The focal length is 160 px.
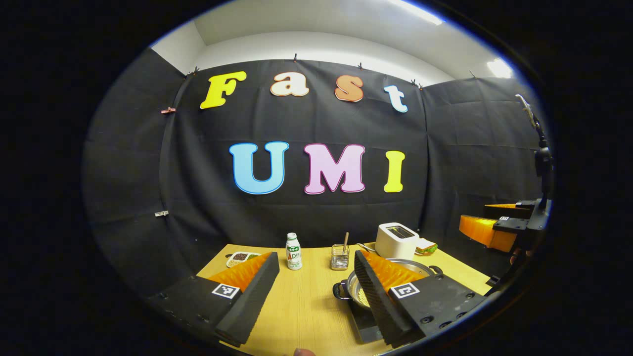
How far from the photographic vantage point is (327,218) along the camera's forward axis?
2.981 feet

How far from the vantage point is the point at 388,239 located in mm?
583

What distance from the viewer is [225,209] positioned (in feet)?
2.624

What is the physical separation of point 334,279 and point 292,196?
542 mm

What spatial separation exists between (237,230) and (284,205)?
0.342 meters

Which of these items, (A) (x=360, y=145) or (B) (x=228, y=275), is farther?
(A) (x=360, y=145)

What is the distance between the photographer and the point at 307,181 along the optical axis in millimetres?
882

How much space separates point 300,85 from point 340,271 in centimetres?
115.9

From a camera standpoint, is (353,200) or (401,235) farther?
(353,200)

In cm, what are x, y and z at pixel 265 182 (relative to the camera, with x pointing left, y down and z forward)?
(27.7, 0.4, 84.5)

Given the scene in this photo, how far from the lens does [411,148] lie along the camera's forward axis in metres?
0.941

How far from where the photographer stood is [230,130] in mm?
782

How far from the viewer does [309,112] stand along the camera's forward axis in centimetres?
85.0

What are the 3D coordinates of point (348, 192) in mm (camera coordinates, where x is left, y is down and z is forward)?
(-191, 70, 913)

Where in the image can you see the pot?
[418, 268]

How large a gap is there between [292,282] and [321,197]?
541 millimetres

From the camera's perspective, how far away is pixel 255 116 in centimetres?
80.3

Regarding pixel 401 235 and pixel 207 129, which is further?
pixel 207 129
